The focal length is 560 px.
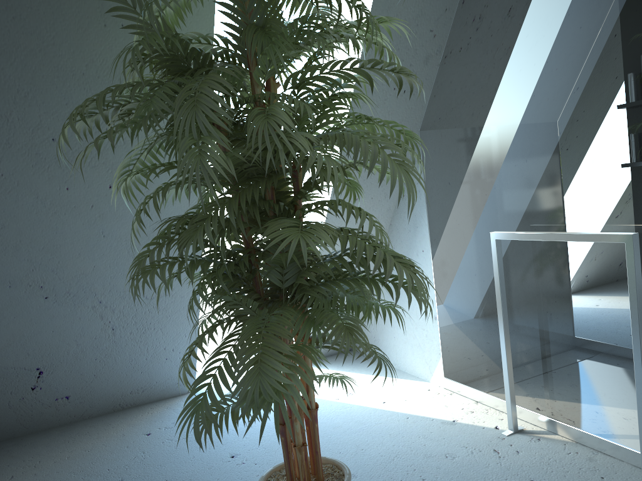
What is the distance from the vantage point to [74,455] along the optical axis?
266cm

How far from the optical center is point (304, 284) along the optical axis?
1.40 metres

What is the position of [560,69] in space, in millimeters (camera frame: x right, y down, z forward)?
(881, -628, 2043)

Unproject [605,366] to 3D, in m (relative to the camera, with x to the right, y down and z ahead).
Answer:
(1.05, 0.46, 2.05)

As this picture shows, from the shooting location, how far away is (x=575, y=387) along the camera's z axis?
2.19 metres

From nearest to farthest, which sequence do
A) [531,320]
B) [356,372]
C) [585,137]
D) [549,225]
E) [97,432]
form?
1. [585,137]
2. [549,225]
3. [531,320]
4. [97,432]
5. [356,372]

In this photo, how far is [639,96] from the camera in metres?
1.80

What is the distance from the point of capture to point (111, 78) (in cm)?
203

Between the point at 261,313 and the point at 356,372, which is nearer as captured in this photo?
the point at 261,313

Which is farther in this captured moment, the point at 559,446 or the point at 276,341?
the point at 559,446

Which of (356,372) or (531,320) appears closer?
(531,320)

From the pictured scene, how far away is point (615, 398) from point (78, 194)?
7.26 feet

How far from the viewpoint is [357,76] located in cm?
180

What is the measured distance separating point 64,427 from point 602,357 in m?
2.71

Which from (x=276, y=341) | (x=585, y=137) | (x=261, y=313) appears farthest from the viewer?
(x=585, y=137)

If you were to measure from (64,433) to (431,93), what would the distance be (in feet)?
8.52

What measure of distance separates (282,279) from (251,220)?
23 centimetres

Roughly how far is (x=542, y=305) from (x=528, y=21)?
1.13 metres

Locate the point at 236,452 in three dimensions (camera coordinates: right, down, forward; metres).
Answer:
(-0.38, 0.95, 2.49)

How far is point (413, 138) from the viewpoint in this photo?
170 centimetres

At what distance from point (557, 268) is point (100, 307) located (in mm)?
2062

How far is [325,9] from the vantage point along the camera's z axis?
1706mm

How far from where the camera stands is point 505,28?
88.6 inches
